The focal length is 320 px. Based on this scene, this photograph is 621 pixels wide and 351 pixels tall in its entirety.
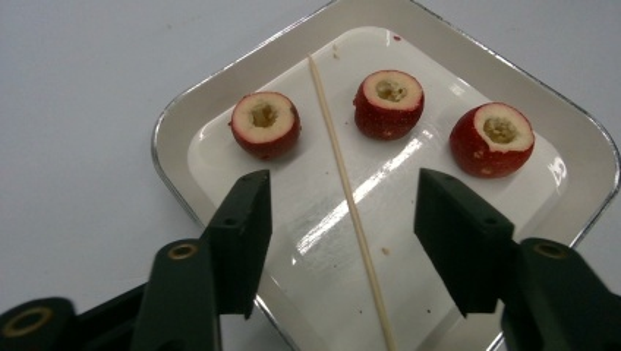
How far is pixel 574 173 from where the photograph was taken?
0.449ft

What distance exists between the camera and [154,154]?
5.01 inches

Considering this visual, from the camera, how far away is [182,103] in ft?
0.461

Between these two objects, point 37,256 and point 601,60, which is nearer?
point 37,256

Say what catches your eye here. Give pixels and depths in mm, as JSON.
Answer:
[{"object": "white tray", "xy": [173, 122], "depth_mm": 139}, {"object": "cored red fruits", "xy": [265, 125], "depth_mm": 141}]

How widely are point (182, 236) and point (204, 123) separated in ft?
0.177

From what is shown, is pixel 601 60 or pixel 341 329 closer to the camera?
pixel 341 329

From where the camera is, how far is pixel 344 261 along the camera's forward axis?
0.125 meters

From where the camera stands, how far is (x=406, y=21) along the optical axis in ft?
0.559

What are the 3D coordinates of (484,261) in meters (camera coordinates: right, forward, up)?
(0.035, 0.065, -0.017)

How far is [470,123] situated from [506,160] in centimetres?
1.9

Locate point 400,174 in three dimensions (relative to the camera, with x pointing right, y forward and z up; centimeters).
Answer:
(4.0, 14.0, 0.0)

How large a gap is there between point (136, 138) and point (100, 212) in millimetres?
39

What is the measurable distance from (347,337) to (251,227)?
0.066m

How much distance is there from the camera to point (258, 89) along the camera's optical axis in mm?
162

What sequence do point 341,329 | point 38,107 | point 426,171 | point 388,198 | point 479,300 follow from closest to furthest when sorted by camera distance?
point 479,300 → point 426,171 → point 341,329 → point 388,198 → point 38,107

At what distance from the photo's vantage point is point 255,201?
0.079m

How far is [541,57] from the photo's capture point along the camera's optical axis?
173 mm
